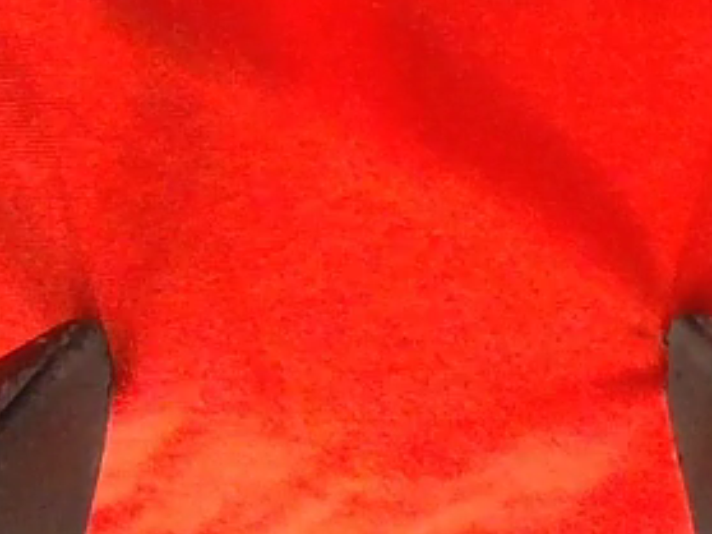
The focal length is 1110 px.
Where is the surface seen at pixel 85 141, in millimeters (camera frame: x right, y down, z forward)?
(-31, -15, 128)

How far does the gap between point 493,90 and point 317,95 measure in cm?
2.0

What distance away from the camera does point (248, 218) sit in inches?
5.35

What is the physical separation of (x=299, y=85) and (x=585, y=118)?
3.3cm

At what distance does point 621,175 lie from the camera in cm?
13.0

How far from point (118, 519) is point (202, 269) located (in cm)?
5.3

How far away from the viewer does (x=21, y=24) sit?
0.388 ft

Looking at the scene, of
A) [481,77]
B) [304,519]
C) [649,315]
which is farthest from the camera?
[304,519]

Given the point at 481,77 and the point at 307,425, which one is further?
the point at 307,425

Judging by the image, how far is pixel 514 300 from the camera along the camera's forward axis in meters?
0.144

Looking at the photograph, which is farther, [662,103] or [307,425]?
[307,425]

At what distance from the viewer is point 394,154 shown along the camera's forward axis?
0.421 ft

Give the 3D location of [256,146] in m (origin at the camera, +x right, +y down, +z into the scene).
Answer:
(-0.012, -0.014, 0.128)

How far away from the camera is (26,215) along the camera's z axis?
0.445 ft

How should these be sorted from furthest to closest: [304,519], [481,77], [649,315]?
1. [304,519]
2. [649,315]
3. [481,77]

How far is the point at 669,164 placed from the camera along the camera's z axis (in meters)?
0.129

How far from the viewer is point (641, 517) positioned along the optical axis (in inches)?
6.78

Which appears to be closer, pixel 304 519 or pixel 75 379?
pixel 75 379

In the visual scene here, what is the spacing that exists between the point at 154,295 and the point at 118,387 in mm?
18

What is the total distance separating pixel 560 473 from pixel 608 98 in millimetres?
66

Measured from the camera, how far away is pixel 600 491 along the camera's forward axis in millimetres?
169

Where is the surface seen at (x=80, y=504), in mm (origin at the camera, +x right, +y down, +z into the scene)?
(-34, 29, 138)
